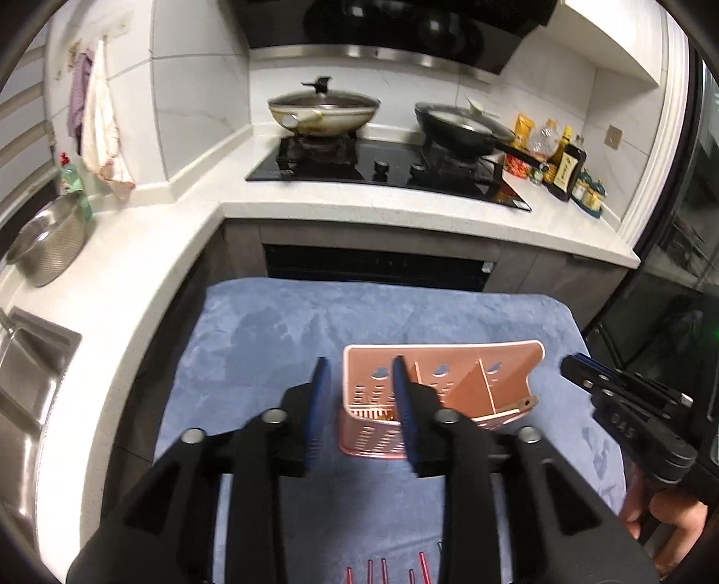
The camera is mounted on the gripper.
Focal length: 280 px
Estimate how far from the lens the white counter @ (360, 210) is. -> 54.9 centimetres
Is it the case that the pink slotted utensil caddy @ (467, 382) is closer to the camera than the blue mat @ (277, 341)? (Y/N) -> Y
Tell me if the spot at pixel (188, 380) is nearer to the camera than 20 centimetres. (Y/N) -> N
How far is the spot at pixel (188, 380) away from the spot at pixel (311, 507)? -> 22.6 centimetres
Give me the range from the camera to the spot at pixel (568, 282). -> 70.3 centimetres
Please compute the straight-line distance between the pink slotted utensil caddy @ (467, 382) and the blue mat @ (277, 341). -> 25.2 centimetres
